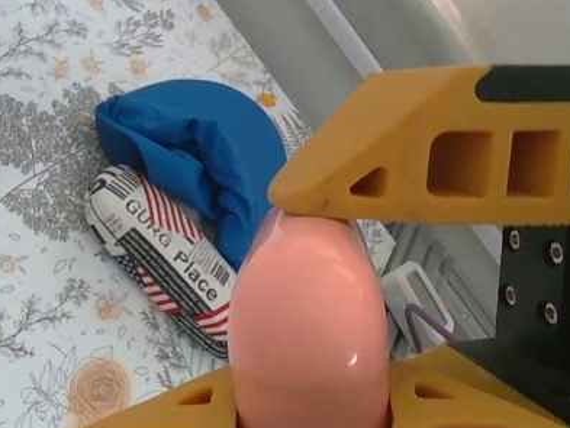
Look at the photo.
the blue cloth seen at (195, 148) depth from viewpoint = 42.9 centimeters.
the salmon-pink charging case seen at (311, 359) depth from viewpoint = 7.1 centimeters.
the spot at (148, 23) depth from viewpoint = 51.7 centimeters.
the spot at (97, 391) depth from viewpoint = 34.8 centimeters.
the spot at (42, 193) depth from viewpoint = 37.4 centimeters.
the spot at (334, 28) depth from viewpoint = 69.3 centimeters.
